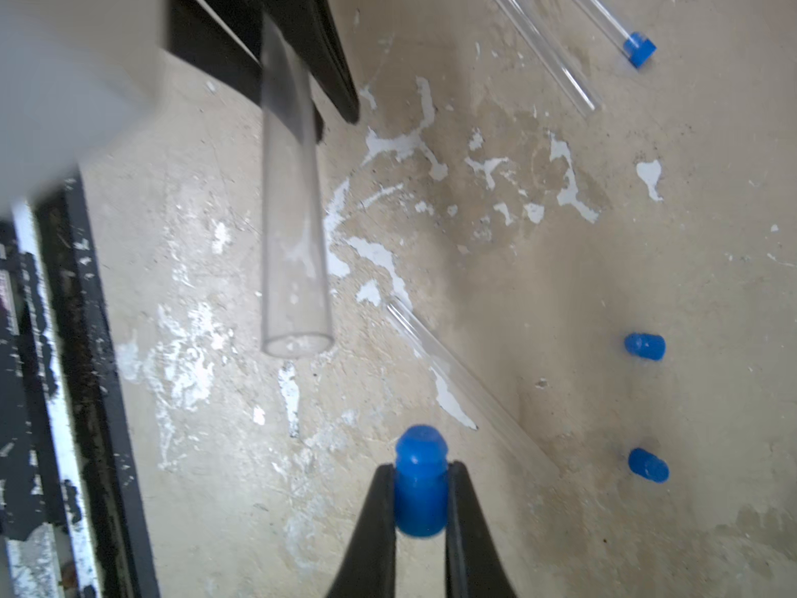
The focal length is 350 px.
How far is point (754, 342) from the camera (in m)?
0.258
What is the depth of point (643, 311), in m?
0.249
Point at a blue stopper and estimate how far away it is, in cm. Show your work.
Position in the image: (421, 497)
Opposite edges: (394, 481), (448, 481)
Size in the image = 448 - 394 = 54 px
Physical size ≈ 1.3 cm
Depth = focal length * physical size / size in the image = 350 * 1.3 / 54 = 8.4 cm
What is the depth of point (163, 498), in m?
0.199
